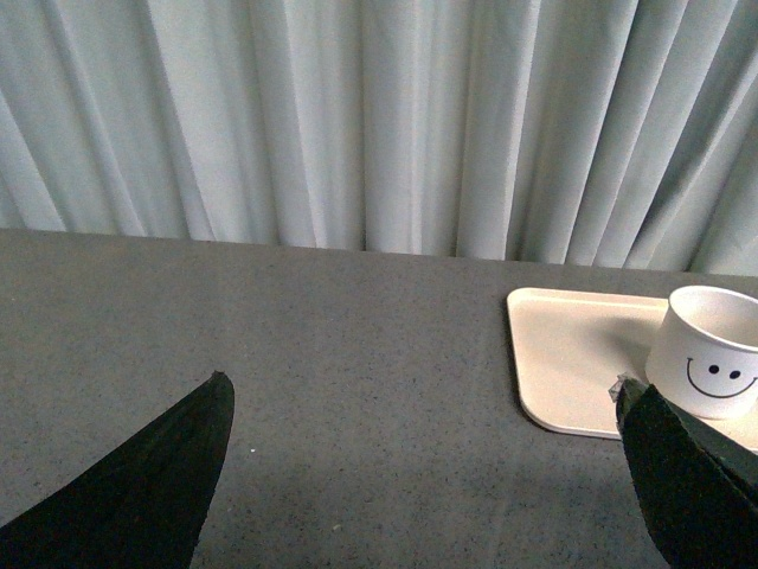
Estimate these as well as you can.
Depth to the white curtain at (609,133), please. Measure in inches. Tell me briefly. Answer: 21.5 inches.
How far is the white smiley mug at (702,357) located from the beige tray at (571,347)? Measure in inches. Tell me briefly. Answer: Roughly 5.4 inches.
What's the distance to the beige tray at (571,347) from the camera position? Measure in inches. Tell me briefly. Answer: I'd estimate 19.5 inches.
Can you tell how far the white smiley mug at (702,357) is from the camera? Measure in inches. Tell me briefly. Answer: I'd estimate 14.5 inches.
